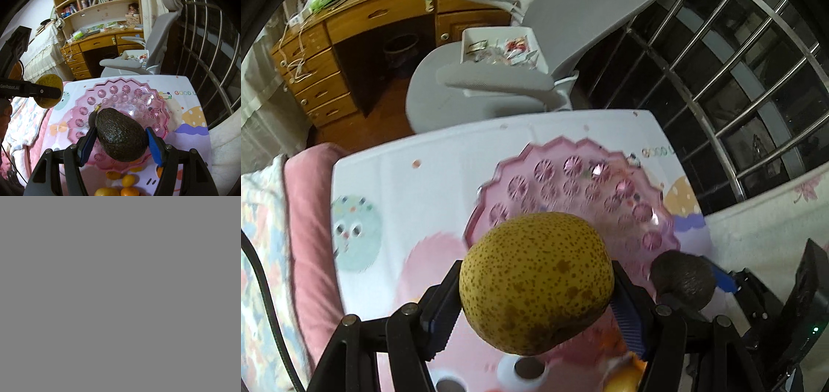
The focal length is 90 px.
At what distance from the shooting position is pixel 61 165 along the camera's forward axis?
0.217 m

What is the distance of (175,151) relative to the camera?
0.062 meters

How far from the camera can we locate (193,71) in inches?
17.87

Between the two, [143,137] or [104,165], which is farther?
[104,165]

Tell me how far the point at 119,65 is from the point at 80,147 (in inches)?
17.61

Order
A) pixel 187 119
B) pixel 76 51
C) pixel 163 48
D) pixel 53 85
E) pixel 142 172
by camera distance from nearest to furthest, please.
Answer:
pixel 53 85
pixel 142 172
pixel 187 119
pixel 163 48
pixel 76 51

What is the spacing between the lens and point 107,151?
0.315ft

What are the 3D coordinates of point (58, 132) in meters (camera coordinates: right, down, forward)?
(-0.249, 0.113, 0.297)

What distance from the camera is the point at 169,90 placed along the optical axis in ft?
1.084

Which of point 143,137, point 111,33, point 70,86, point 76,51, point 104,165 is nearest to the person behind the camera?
point 143,137

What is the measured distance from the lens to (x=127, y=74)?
69.6 cm

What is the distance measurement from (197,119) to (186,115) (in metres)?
0.050

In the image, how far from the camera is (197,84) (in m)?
0.424

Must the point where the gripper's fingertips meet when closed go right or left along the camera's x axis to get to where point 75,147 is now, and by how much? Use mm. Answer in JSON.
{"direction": "left", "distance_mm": 42}

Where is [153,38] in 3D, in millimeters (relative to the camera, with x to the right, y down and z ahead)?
(234, -476, 514)

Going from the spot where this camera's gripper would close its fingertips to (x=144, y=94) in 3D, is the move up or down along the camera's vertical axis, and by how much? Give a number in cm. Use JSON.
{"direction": "up", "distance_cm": 6.4}

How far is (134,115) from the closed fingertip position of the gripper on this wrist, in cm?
16.5

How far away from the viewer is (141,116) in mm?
273

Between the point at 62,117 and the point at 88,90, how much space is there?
17.8cm

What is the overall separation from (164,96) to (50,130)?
0.488 m

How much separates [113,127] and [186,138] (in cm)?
25.2

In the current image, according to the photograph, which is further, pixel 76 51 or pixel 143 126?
pixel 76 51

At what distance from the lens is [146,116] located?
258mm

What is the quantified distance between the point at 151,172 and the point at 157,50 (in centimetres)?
53.8

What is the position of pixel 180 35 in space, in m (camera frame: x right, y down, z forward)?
(0.490, -0.558, 0.478)

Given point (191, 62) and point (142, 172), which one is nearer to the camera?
point (142, 172)

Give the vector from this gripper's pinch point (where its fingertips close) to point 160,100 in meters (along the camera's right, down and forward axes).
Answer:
(0.103, -0.045, 0.101)
